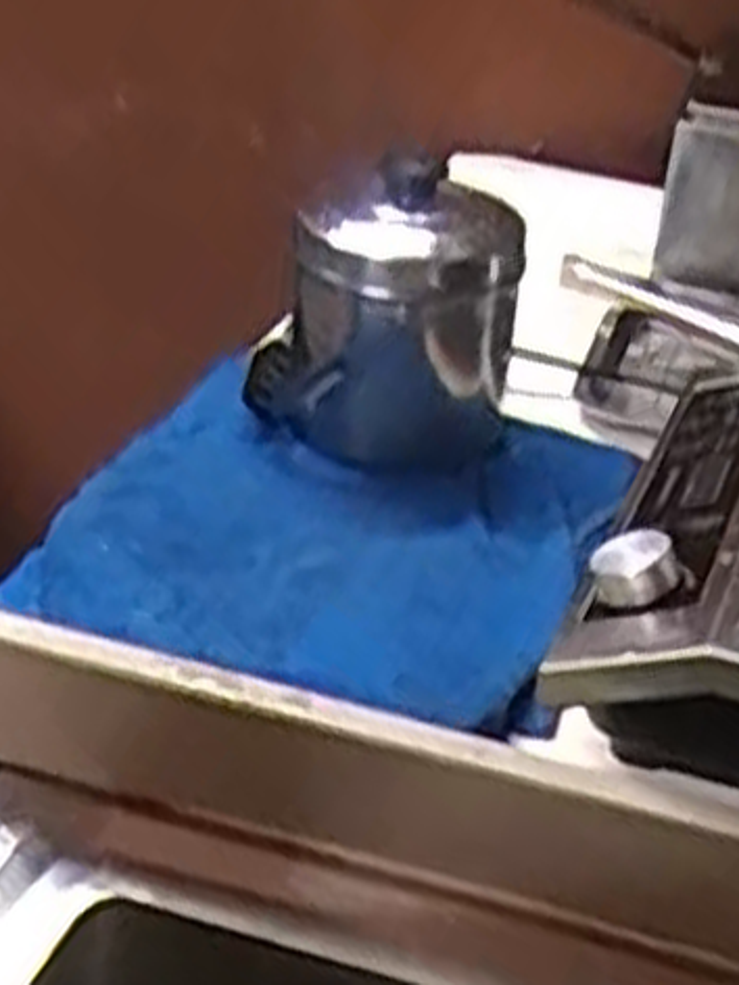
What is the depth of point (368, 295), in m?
0.93
